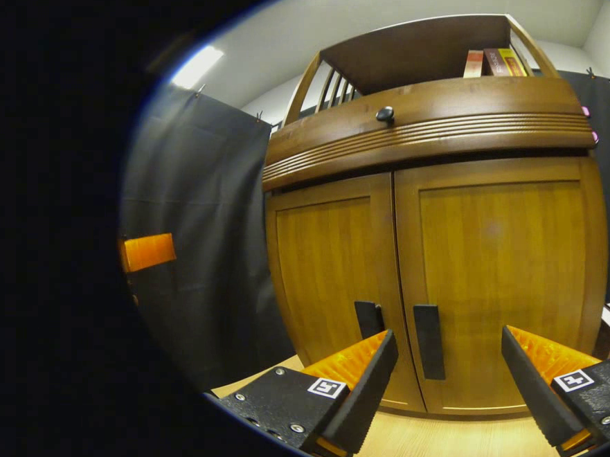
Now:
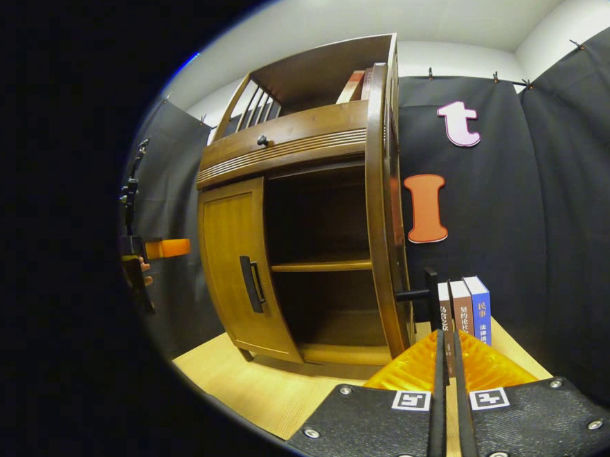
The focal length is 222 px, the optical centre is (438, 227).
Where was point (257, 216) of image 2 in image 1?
[387, 230]
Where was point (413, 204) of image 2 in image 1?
hidden
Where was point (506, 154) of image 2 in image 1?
out of view
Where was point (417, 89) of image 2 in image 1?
hidden
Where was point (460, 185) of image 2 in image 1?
hidden
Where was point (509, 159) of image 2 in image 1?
out of view
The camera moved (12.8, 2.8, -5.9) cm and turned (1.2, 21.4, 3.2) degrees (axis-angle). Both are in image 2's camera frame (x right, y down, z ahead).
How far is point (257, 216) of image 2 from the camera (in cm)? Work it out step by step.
Same point in image 1: (387, 230)
Lens distortion: too large to triangulate
Depth ~ 22.1 cm
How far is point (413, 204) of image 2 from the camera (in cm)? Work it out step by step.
Same point in image 1: hidden, so can't triangulate
Depth ~ 64.2 cm
